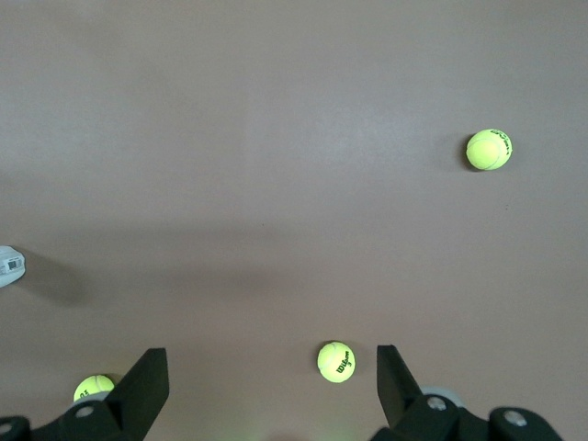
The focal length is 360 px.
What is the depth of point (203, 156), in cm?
63.8
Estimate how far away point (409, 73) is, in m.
0.61
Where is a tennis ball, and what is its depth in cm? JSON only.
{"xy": [335, 362], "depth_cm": 62.1}
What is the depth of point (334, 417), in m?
0.70
